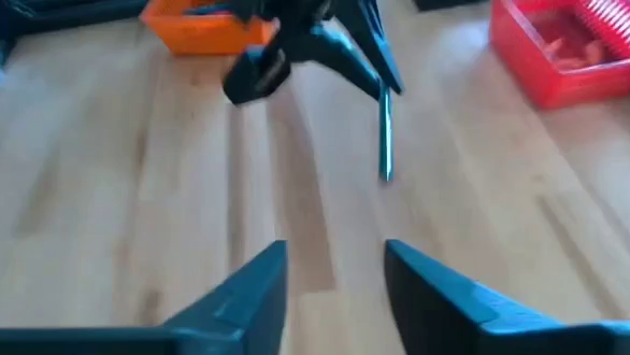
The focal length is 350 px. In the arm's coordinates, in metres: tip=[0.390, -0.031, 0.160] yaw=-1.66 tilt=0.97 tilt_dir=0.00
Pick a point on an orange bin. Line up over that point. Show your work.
Orange bin: pixel (211, 33)
Going straight down, the gripper lands at: (352, 352)
Gap right in the image ≈ -0.141 m
Gap up in the image ≈ 0.341 m
Image right, in the arm's axes = (cos(yaw), sin(yaw)) = (cos(-1.66), sin(-1.66)) = (-0.089, -0.996)
Image up, in the arm's axes = (-sin(yaw), cos(yaw)) = (0.996, -0.089)
Move = gap right * image right + gap up * image up = -0.141 * (-0.089, -0.996) + 0.341 * (0.996, -0.089) = (0.352, 0.110) m
Goal = tip + move = (0.390, -0.031) + (0.352, 0.110) = (0.742, 0.079) m
Distance to move = sqrt(0.352^2 + 0.110^2) = 0.369 m
Lined up already (within 0.02 m)? 0.369 >= 0.02, so no
